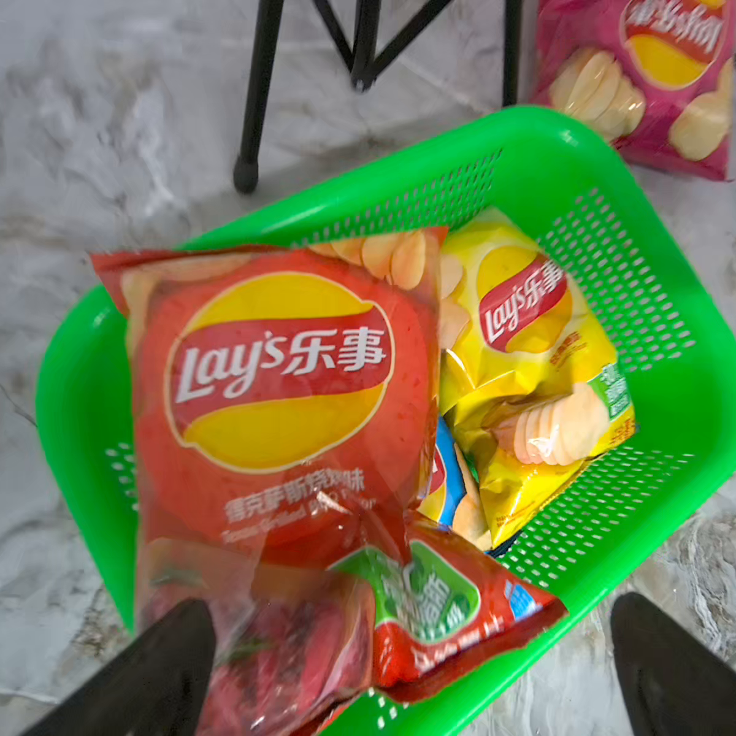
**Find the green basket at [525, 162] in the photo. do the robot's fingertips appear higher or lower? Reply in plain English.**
In the photo, the robot's fingertips appear lower than the green basket at [525, 162].

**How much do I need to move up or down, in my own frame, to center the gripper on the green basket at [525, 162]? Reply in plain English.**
Move 0.084 metres up.

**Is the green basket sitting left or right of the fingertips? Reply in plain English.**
It's right for the green basket.

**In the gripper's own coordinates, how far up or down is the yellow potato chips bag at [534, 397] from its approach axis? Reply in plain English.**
The gripper should go 0.039 metres down.

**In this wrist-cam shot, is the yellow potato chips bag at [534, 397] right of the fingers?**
yes

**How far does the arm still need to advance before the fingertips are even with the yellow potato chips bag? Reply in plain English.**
Close to 0.163 metres.

